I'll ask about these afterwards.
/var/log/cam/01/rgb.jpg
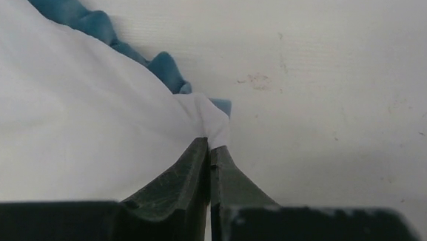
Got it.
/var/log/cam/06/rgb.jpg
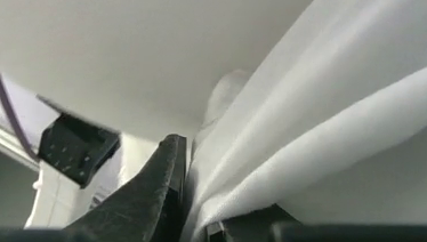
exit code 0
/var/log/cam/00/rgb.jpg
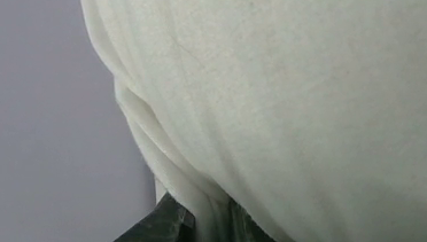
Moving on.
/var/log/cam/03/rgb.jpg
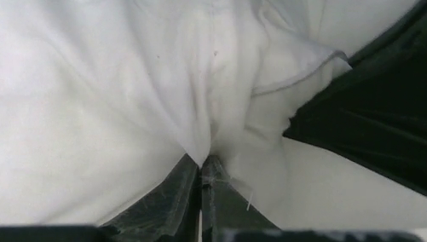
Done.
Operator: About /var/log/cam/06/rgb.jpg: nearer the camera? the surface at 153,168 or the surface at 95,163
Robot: The surface at 153,168.
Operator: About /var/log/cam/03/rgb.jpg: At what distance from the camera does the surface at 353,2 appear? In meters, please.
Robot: ~0.18 m.
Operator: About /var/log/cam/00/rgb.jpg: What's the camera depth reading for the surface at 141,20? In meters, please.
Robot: ~0.11 m.
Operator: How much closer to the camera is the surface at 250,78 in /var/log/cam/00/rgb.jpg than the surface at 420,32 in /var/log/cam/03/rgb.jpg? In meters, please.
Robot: 0.03 m.
